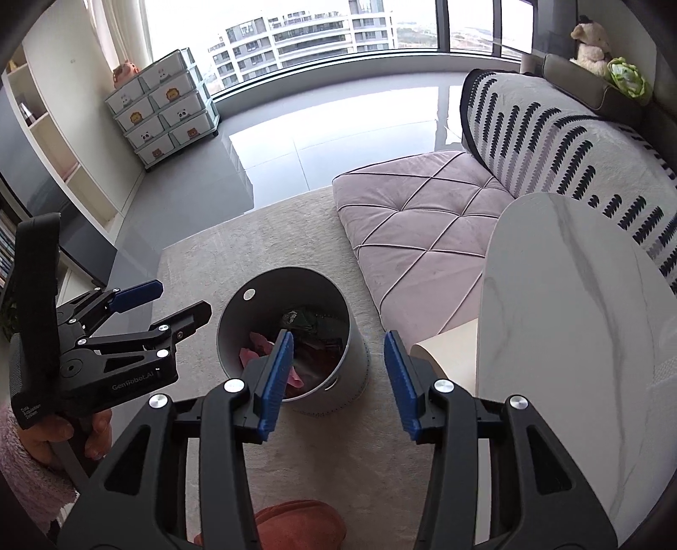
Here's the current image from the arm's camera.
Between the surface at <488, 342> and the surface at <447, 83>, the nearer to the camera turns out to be the surface at <488, 342>.
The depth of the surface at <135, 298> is 18.1 centimeters.
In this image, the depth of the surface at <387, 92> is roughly 153.9 centimeters.
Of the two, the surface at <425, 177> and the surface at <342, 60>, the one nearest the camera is the surface at <425, 177>.
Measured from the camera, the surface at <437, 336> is 37.4 centimeters away.
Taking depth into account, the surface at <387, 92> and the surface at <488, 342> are 192.8 centimeters apart.
